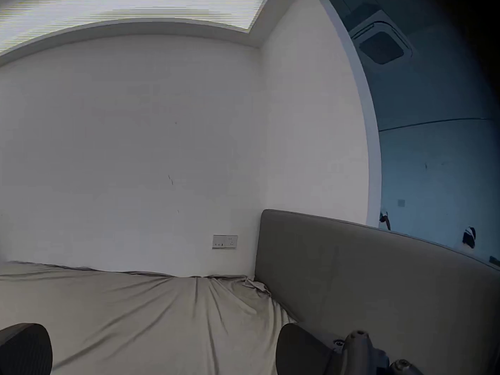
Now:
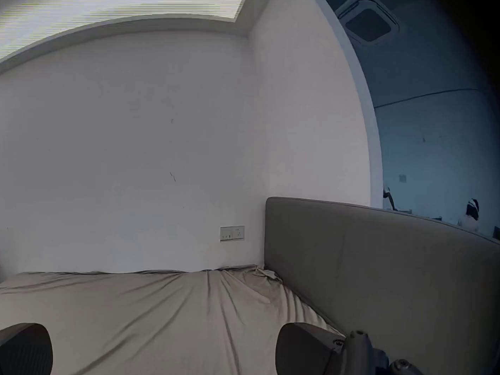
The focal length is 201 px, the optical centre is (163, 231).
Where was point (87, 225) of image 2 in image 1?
[81, 220]
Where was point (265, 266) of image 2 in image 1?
[255, 278]
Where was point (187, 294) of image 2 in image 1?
[173, 298]
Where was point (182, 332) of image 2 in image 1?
[164, 335]
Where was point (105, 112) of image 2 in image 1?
[111, 109]
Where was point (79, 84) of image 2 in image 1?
[88, 79]
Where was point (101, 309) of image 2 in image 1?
[86, 304]
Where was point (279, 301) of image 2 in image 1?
[265, 313]
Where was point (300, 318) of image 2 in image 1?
hidden
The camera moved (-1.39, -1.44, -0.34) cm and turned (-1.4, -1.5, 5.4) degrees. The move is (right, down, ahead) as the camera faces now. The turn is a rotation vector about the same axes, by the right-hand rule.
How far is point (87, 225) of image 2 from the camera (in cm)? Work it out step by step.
Match in image 1: (81, 220)
Lens distortion: small
With the camera's turn undone = (81, 220) rotated by (1.4, 1.5, -5.4) degrees = (86, 223)
Parallax in y = 223 - 225 = -2 px, too small to triangulate
Depth: about 133.0 cm
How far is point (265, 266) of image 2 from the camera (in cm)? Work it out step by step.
Match in image 1: (255, 278)
Lens distortion: too large to triangulate
Depth: about 129.0 cm
